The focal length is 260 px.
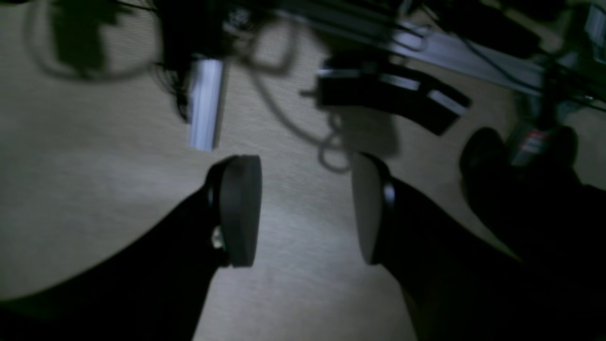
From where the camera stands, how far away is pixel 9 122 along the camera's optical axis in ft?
0.977

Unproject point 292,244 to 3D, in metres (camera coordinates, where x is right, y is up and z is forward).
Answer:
(-0.015, -0.104, 0.367)

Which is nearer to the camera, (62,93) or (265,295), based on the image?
(62,93)

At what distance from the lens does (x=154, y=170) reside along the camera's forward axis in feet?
1.077

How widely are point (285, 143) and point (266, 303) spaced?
25.7cm

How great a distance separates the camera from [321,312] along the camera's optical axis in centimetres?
41.0

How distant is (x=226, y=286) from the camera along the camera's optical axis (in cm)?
39.0

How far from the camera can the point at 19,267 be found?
1.202 ft

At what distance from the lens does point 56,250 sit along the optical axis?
0.361m

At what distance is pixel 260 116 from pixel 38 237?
1.176 ft

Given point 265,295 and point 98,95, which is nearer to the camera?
point 98,95

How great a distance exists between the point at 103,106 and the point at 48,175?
13.2cm

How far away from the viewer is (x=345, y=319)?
417mm

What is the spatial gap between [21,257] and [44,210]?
8.9cm

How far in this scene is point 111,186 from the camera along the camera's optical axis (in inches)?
13.29

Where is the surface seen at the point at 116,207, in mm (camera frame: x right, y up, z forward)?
(-252, -49, 348)

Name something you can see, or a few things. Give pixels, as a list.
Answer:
- short bright metal bar (206, 104)
- long metal rail (450, 47)
